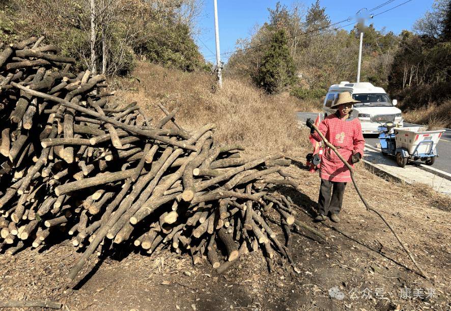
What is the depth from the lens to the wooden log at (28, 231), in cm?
315.2
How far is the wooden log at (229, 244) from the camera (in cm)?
292.4
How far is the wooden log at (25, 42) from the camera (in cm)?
358.2
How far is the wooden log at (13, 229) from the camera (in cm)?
322.8
